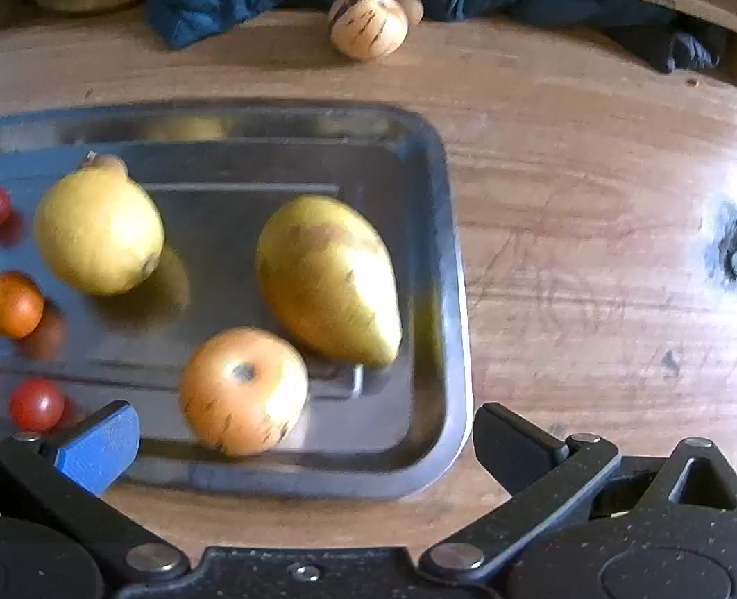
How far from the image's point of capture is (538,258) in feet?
0.836

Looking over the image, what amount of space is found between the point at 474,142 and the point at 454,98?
0.122 ft

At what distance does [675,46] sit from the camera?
0.323 meters

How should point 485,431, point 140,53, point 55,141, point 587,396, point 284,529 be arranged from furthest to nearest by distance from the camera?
point 140,53 > point 55,141 > point 587,396 > point 284,529 > point 485,431

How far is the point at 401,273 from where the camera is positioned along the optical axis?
0.802 feet

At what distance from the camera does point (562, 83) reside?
1.041 ft

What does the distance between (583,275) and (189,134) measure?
227 millimetres

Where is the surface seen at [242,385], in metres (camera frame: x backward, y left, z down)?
(-0.178, 0.044, 0.030)

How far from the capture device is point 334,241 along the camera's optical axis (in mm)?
192

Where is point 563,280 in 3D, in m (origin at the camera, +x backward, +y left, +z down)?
(-0.250, -0.098, -0.009)

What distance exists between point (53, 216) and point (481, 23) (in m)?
0.315

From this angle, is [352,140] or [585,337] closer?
[585,337]

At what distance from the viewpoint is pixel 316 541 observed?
0.191m

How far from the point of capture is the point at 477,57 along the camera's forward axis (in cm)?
32.2

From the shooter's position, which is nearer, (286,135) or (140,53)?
(286,135)

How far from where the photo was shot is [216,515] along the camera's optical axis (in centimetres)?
19.1

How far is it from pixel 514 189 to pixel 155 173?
196 mm

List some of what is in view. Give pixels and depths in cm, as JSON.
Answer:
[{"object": "lemon", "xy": [99, 232], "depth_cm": 19.2}, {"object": "pear", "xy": [328, 280], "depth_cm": 19.0}, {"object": "striped squash", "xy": [366, 23], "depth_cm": 27.6}, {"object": "orange apple", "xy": [243, 391], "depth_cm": 17.7}, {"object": "steel tray", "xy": [446, 193], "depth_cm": 25.1}]
